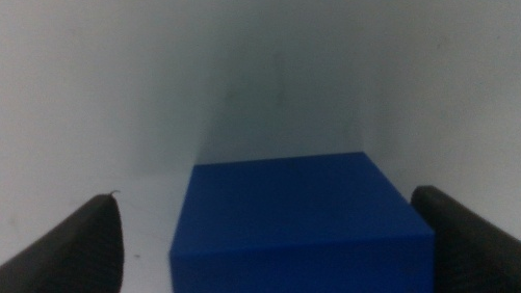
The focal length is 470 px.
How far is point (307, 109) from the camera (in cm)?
14.1
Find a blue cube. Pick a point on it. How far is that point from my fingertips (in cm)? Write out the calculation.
Where the fingertips would meet: pixel (263, 228), depth ~ 11.9 cm
Blue cube: pixel (297, 224), depth ~ 10.4 cm
Forward = object depth - fingertip depth = 10.4 - 11.9 = -1.5 cm
Right of the fingertips ~ 0.7 cm
Down from the fingertips ~ -0.5 cm
Total distance = sqrt(forward**2 + right**2 + down**2) = sqrt((-1.5)**2 + 0.7**2 + (-0.5)**2) = 1.7 cm
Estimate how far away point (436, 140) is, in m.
0.144
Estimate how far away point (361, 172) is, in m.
0.131
